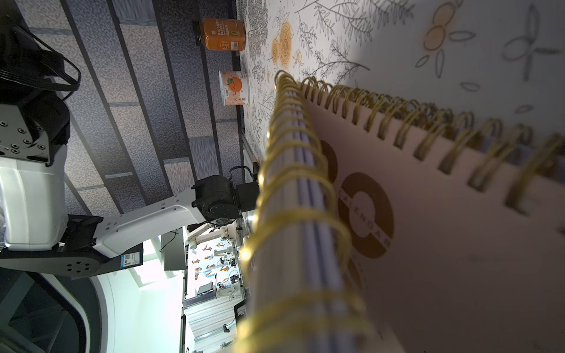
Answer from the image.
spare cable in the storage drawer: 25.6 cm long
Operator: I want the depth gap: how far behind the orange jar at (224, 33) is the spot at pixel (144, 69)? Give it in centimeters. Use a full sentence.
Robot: The depth offset of the spot at pixel (144, 69) relative to the orange jar at (224, 33) is 11.2 cm.
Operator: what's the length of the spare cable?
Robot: The spare cable is 25.6 cm long.
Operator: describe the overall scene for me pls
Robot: The view is turned on its side, with a spiral-bound calendar or notebook very close to the camera over a surface with a floral line pattern. A white and black robot arm is on the left, with two small containers near the edge of the patterned surface. Behind them are striped grey flooring and a bright, cluttered area.
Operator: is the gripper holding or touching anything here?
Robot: Can't tell, no clear grip visible
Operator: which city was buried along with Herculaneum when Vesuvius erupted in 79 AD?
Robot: Pompeii
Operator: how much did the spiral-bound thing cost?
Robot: Can't tell from the photo
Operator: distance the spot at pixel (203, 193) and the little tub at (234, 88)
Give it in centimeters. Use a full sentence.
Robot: The Euclidean distance from the spot at pixel (203, 193) to the little tub at (234, 88) measures 24.1 cm.
